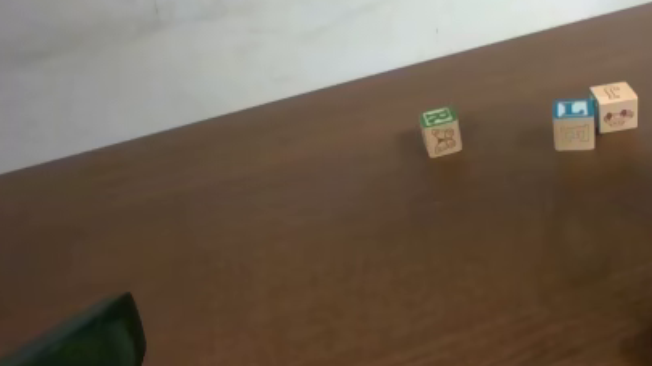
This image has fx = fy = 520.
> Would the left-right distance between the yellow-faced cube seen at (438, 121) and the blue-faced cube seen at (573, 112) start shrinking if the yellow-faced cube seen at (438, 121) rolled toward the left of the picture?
no
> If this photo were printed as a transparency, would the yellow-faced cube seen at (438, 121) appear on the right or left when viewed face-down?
left
